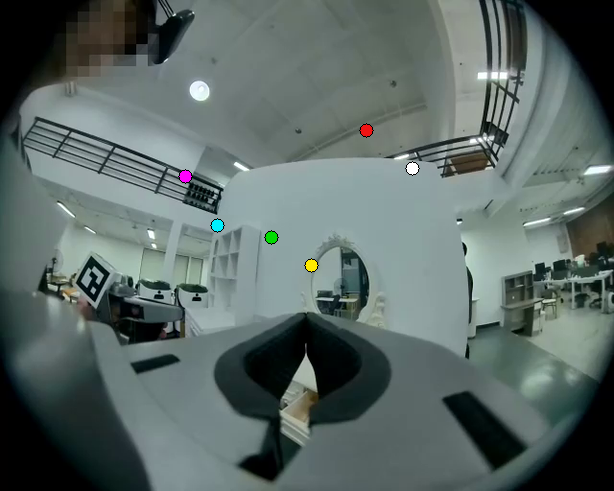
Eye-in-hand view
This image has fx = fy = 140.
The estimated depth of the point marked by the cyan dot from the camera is 9.6 feet.
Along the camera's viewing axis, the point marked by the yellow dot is 3.7 feet out.
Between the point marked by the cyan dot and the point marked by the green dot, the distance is 6.9 feet.
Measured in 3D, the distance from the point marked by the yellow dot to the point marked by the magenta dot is 13.1 feet.
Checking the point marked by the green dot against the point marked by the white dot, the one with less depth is the point marked by the white dot.
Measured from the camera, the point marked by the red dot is 12.8 feet away.
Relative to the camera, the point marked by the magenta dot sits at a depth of 9.3 feet.
